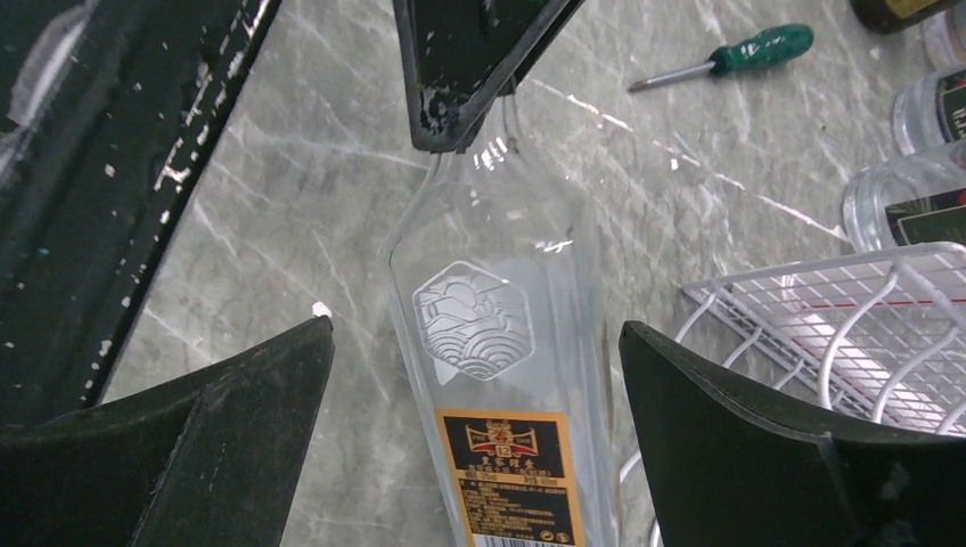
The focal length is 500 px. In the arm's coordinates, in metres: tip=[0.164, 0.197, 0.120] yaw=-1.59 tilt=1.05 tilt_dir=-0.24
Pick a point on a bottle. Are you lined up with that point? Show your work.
Bottle: at (491, 393)
Spot straight below the gripper: (466, 333)
Gap right in the picture ~ 0.010 m
Gap up in the picture ~ -0.020 m
Picture right, in the arm's axes = (cos(yaw), sin(yaw)) = (cos(-1.59), sin(-1.59)) = (-0.019, -1.000)
Picture up, in the arm's axes = (-sin(yaw), cos(yaw)) = (1.000, -0.019)
Move = gap right * picture right + gap up * picture up = 0.010 * (-0.019, -1.000) + (-0.020) * (1.000, -0.019) = (-0.020, -0.010) m
New position = tip + move = (0.164, 0.197) + (-0.020, -0.010) = (0.144, 0.187) m
Distance to move = sqrt((-0.020)**2 + (-0.010)**2) = 0.022 m
Lined up (within 0.02 m)? 0.022 >= 0.02, so no
